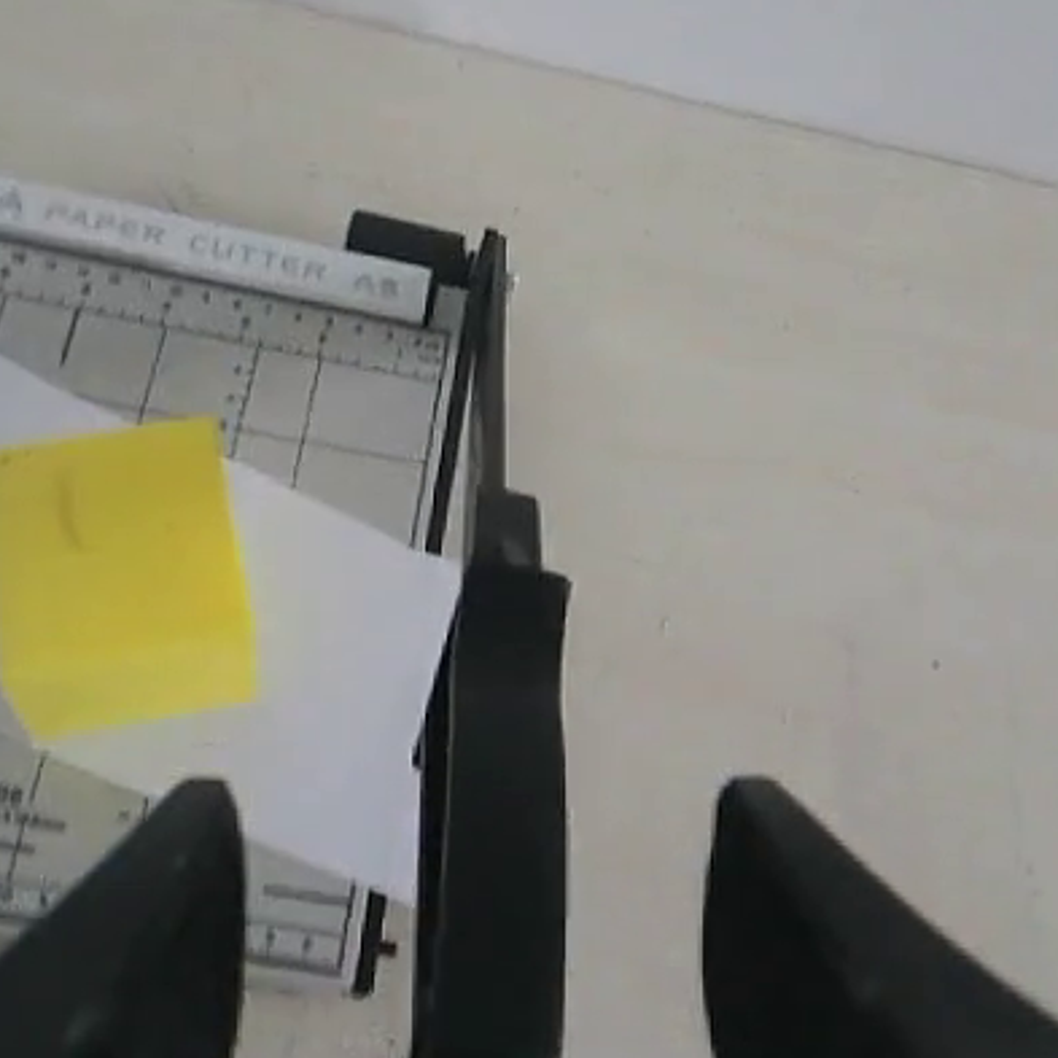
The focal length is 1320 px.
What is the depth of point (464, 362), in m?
0.43
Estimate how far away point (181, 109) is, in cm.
50.1
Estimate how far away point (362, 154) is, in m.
0.50
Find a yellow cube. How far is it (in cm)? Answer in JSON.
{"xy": [119, 607], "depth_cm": 32.3}
